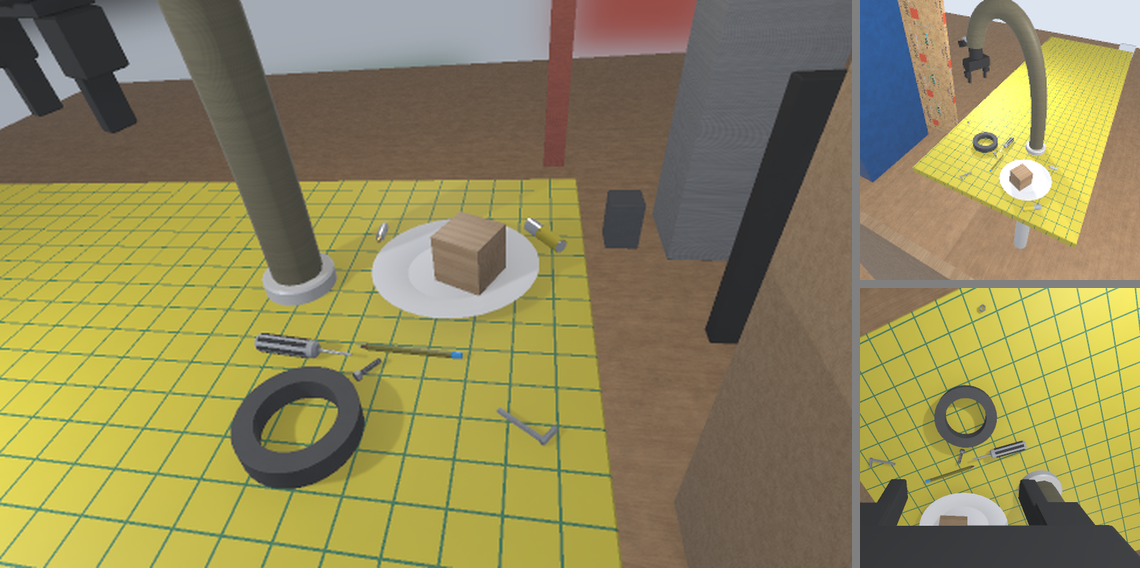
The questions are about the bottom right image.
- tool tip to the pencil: 35 centimeters
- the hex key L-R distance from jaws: 17 centimeters to the left
